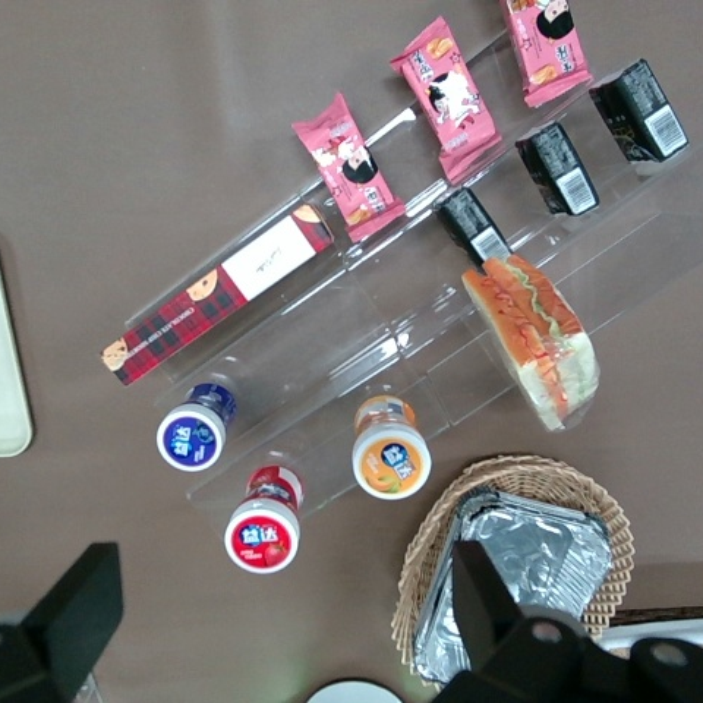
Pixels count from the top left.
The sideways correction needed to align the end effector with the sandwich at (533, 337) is 142 millimetres right.
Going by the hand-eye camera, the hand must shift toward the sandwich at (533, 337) up.
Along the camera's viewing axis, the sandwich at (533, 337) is 363 millimetres out.
